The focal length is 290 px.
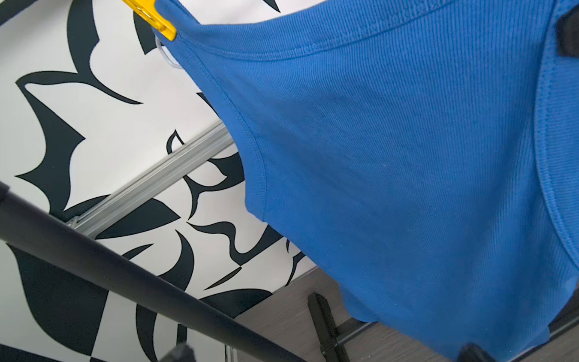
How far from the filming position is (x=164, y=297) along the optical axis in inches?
9.38

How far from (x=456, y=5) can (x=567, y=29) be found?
1.73 inches

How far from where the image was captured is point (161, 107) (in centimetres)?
45.1

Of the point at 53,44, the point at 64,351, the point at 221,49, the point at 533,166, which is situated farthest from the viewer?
the point at 64,351

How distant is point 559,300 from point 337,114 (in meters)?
0.181

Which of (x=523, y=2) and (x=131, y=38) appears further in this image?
(x=131, y=38)

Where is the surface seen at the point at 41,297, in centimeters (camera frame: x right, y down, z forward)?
(-35.8, 16.0, 45.5)

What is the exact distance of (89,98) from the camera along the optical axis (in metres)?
0.428

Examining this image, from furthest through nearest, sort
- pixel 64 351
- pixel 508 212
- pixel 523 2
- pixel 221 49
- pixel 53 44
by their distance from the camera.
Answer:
1. pixel 64 351
2. pixel 53 44
3. pixel 221 49
4. pixel 508 212
5. pixel 523 2

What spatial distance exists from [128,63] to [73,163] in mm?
170

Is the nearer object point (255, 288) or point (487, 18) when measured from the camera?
point (487, 18)

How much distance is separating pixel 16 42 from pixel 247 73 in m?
0.350

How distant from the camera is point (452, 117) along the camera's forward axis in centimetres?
15.5

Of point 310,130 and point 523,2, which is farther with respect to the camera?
point 310,130

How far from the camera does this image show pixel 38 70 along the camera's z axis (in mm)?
400

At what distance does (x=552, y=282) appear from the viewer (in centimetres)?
15.9

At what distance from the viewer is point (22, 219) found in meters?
0.177

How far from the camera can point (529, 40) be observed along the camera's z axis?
0.390 feet

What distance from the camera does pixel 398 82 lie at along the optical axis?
158 millimetres

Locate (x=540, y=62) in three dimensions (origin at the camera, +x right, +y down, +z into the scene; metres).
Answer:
(0.113, -0.050, 0.120)

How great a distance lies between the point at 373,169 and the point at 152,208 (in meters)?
0.449

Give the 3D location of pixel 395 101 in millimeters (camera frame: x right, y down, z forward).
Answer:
(63, -43, 166)

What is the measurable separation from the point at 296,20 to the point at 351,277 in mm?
218
